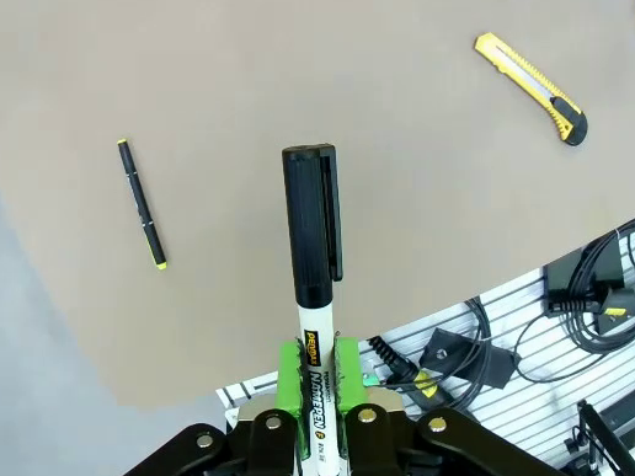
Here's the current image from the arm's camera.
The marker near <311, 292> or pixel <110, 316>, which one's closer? Pretty sure it's the marker near <311, 292>.
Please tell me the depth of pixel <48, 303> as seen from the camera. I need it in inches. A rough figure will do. Looks like 57 inches.
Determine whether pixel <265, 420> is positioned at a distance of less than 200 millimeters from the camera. yep
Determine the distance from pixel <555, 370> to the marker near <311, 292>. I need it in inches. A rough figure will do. About 26 inches, straight-line.
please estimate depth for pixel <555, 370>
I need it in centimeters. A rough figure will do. Maybe 63 centimeters.
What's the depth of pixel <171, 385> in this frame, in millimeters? Estimated at 477 millimeters.
